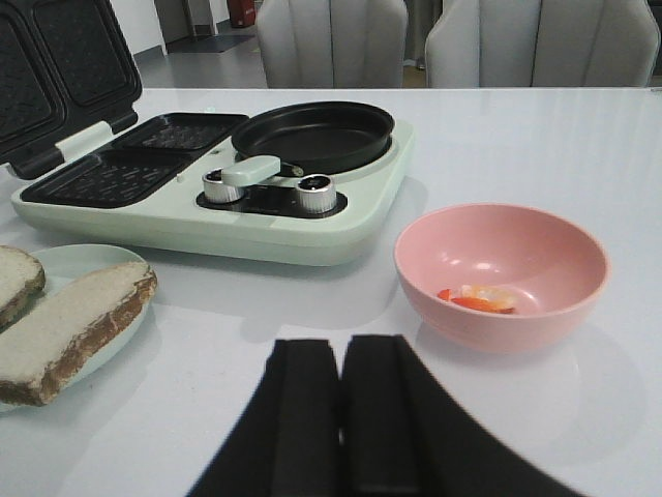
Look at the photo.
To grasp the pink bowl, the gripper must open about 12 cm.
The pink bowl sits 38 cm from the camera.
